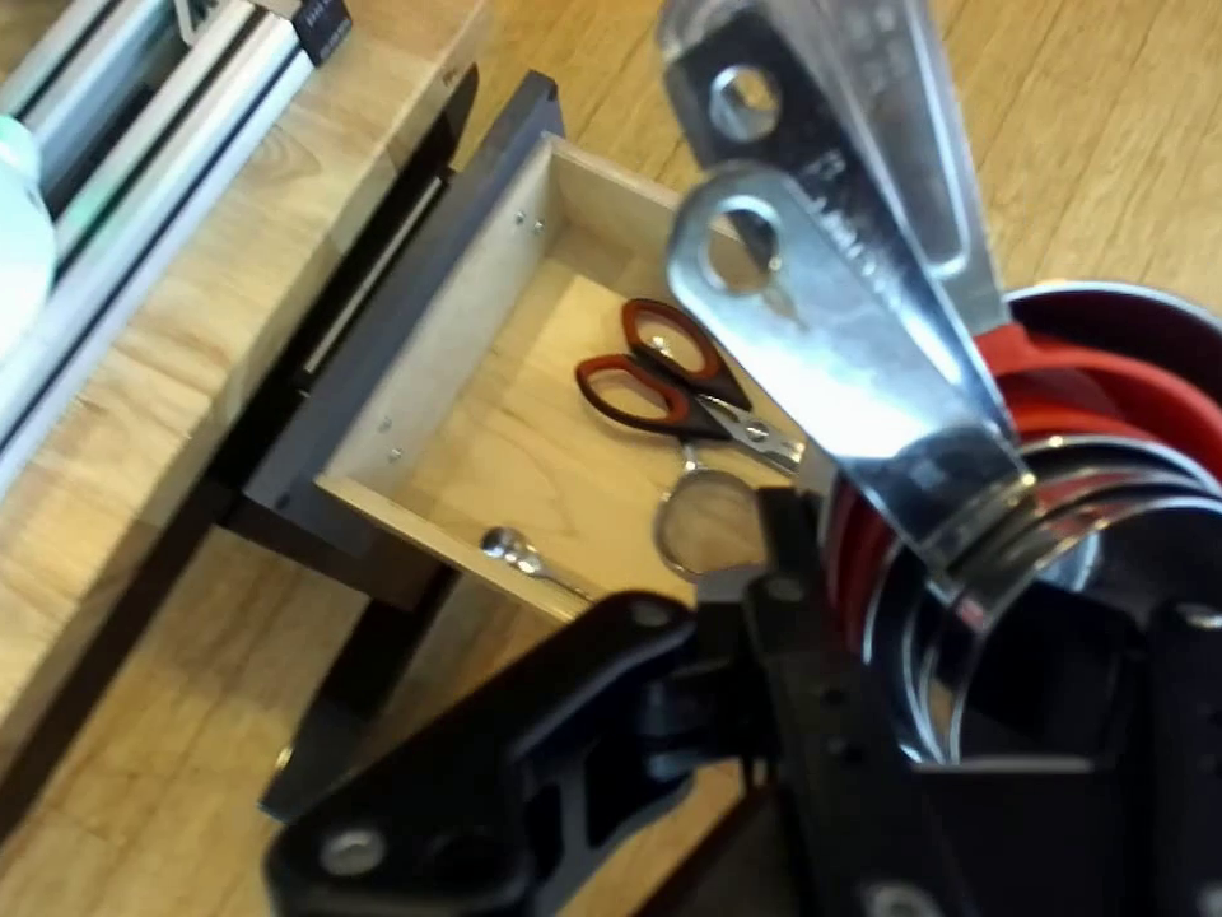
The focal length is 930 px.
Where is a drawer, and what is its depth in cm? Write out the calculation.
Location: (444, 443)
Opposite edges: (384, 278), (680, 468)
Span in pixels = sqrt((680 - 384)^2 + (468 - 278)^2) = 352 px
Actual span ≈ 22.6 cm
Distance = focal length * actual span / span in pixels = 930 * 22.6 / 352 = 59.7 cm
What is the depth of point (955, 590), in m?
0.127
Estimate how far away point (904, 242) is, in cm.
11.7
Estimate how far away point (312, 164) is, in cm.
54.1
